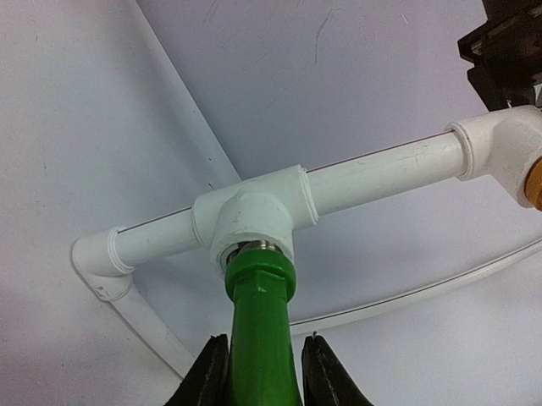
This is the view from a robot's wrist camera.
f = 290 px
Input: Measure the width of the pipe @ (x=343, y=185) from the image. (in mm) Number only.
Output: 23
